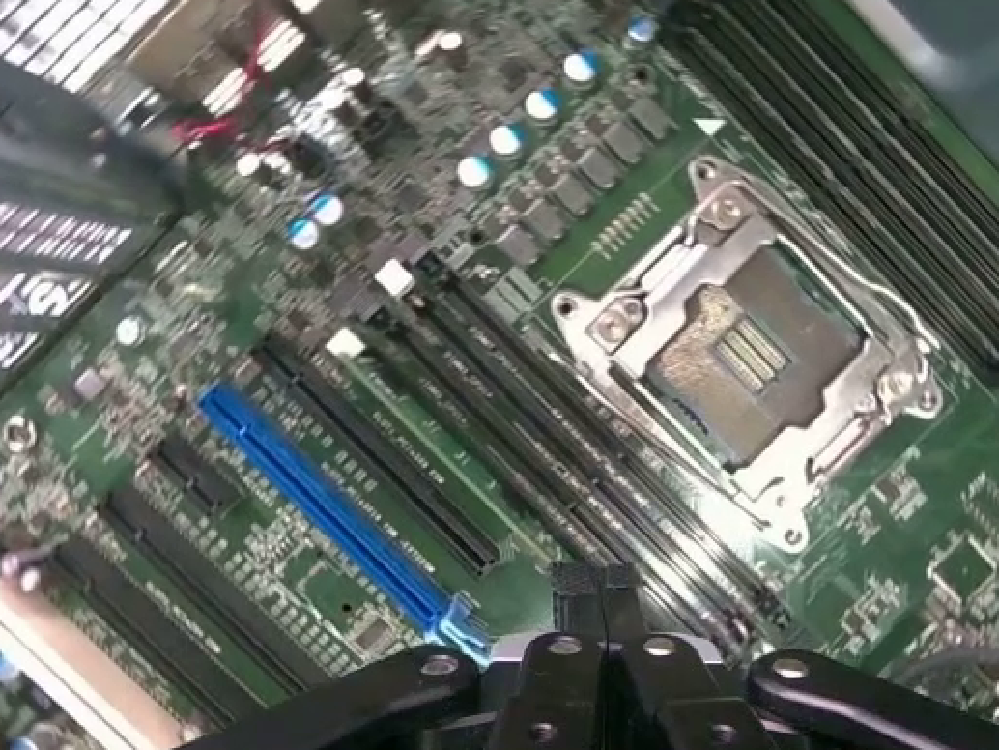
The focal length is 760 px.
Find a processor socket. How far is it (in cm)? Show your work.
Position in the image: (744, 346)
Opposite edges: (648, 251), (859, 450)
Span in pixels = √((859 - 648)² + (450 - 251)²) = 290 px
True span ≈ 8.4 cm
Depth = focal length · true span / span in pixels = 760 · 8.4 / 290 = 22.0 cm
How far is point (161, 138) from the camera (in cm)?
20.6
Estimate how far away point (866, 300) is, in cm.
22.3
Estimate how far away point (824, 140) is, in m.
0.218
